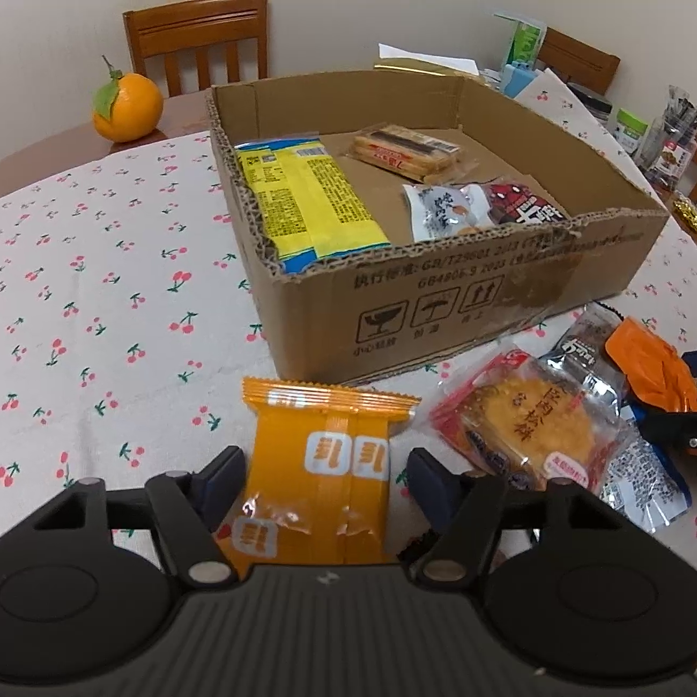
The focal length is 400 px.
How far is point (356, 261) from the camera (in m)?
0.119
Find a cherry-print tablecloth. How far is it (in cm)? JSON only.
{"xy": [64, 301], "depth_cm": 21.2}
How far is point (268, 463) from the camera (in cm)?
13.5
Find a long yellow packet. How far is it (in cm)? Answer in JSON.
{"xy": [311, 199], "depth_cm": 21.5}
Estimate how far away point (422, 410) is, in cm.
17.9
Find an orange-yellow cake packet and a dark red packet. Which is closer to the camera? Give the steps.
Orange-yellow cake packet: pixel (327, 483), depth ~ 13.0 cm
Dark red packet: pixel (528, 207), depth ~ 22.6 cm
Compare the depths: 13.0 < 22.6
Closer to the camera: orange-yellow cake packet
